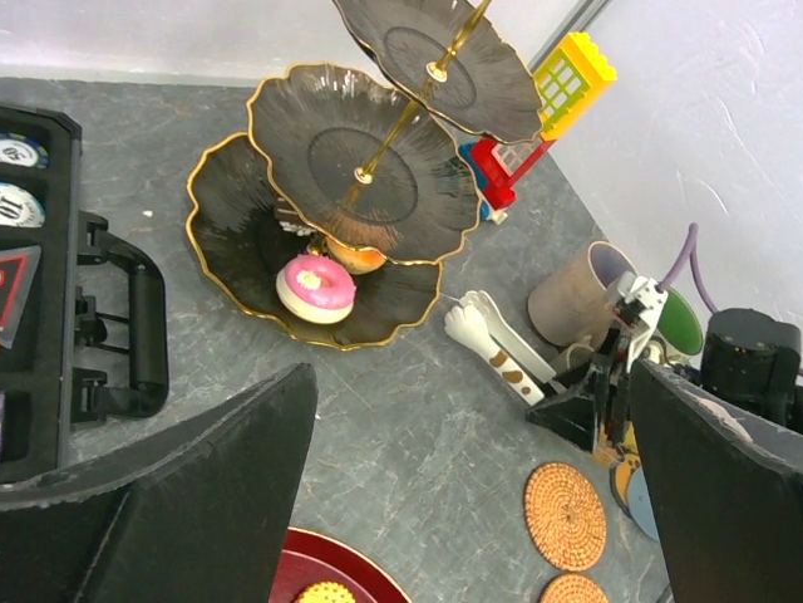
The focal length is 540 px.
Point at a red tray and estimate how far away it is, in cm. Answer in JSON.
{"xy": [318, 559], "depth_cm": 39.3}
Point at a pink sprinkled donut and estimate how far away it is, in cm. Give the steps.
Position in the image: (314, 283)
Edge pixels: (277, 289), (354, 289)
Size in the image = 354 - 277 = 77 px
True size ~ 6.5 cm
Distance = focal length * true size / size in the image = 540 * 6.5 / 77 = 45.6 cm
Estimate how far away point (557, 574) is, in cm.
51.5
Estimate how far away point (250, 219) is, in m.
0.499
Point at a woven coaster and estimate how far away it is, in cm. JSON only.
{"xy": [562, 501], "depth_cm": 55.9}
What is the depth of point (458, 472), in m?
0.511
